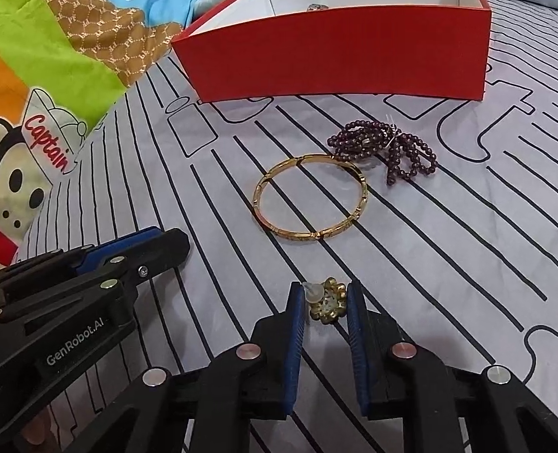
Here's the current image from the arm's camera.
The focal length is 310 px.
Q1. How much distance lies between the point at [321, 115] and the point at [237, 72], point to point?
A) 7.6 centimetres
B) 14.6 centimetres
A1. A)

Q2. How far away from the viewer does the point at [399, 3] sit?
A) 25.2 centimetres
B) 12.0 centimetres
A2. A)

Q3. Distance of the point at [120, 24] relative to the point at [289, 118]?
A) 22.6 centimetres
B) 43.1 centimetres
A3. B)

